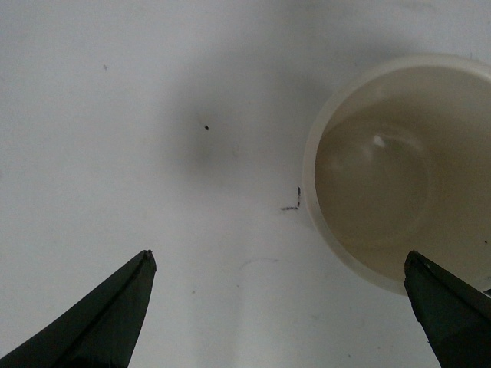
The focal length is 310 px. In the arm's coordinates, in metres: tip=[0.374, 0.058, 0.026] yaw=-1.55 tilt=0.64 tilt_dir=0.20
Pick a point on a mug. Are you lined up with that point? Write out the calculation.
Mug: pixel (398, 172)
Spot straight below the gripper: (276, 237)
Offset right in the image ≈ 0.075 m
Offset up in the image ≈ 0.041 m
Image right, in the arm's axes = (cos(yaw), sin(yaw)) = (cos(-1.55), sin(-1.55)) = (0.021, -1.000)
Image up, in the arm's axes = (-sin(yaw), cos(yaw)) = (1.000, 0.021)
Move = offset right * image right + offset up * image up = 0.075 * (0.021, -1.000) + 0.041 * (1.000, 0.021) = (0.043, -0.074) m
Target = tip + move = (0.374, 0.058) + (0.043, -0.074) = (0.417, -0.016) m
Distance to move = sqrt(0.043^2 + (-0.074)^2) = 0.086 m
Lined up (within 0.02 m)? 0.086 >= 0.02, so no
